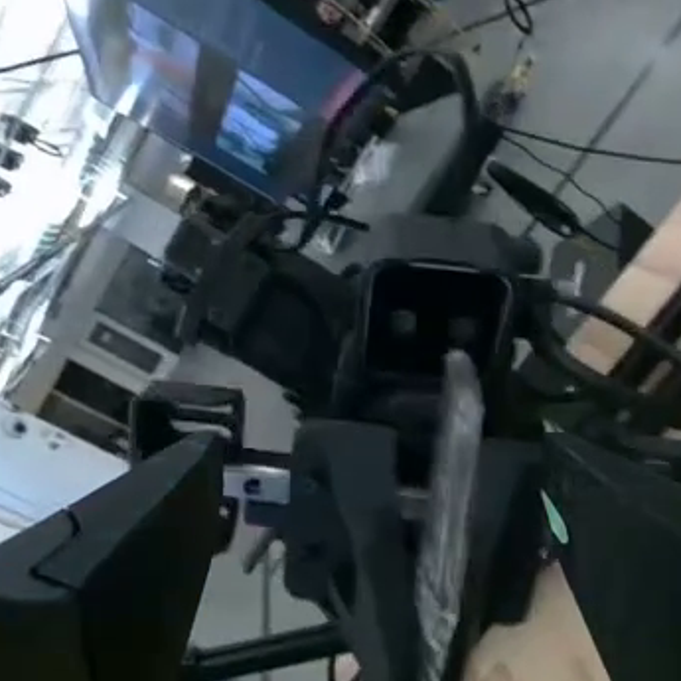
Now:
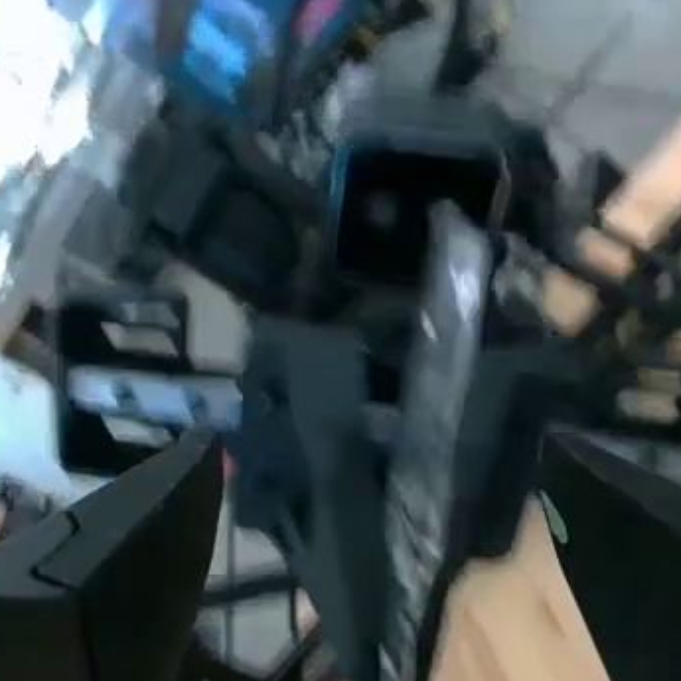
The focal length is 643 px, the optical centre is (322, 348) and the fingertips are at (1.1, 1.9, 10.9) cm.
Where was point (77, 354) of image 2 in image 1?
[149, 446]
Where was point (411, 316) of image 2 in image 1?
[435, 411]
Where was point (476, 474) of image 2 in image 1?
[490, 538]
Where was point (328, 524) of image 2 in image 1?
[367, 589]
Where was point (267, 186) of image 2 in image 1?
[306, 288]
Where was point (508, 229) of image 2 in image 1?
[516, 336]
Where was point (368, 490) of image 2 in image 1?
[401, 562]
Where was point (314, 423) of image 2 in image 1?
[354, 503]
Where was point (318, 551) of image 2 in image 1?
[359, 613]
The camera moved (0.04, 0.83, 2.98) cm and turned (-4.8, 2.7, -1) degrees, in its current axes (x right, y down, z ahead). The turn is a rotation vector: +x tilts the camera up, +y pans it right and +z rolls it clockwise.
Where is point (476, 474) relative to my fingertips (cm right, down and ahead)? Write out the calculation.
Same point in image 1: (490, 538)
Lens distortion: small
Corrected for the turn = (490, 538) rotated by (4.8, -2.7, 1) degrees = (452, 482)
Disparity in x = 452 - 476 = -24 px
Pixels from centre = 452 - 322 = 130 px
Depth = (focal length * move right - pixels from centre * move ahead) / disparity = (643 * 0.04 - 130 * 2.98) / (-24) = (25.72 - 387.4) / (-24) = -361.68 / (-24) = 15.1 cm
Right of the camera = (x - centre x) * depth / focal length = (476 - 322) * 15.1 / 643 = 3.6 cm
Down from the camera = (y - centre y) * depth / focal length = (474 - 348) * 15.1 / 643 = 3.0 cm
From the fingertips = (right, down, depth) - fingertips = (3.6, 3.0, 15.1) - (1.1, 1.9, 10.9) = (2.5, 1.1, 4.2) cm
Between the fingers? no
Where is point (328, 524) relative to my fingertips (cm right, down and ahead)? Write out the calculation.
Same point in image 1: (367, 589)
Lens distortion: small
Corrected for the turn = (367, 589) rotated by (4.8, -2.7, 1) degrees = (332, 529)
Disparity in y = 529 - 524 = 5 px, too small to triangulate
Depth by eye: about 11.7 cm
Right of the camera = (x - centre x) * depth / focal length = (328 - 322) * 11.7 / 643 = 0.1 cm
Down from the camera = (y - centre y) * depth / focal length = (524 - 348) * 11.7 / 643 = 3.2 cm
From the fingertips = (right, down, depth) - fingertips = (0.1, 3.2, 11.7) - (1.1, 1.9, 10.9) = (-1.0, 1.3, 0.8) cm
Between the fingers? maybe
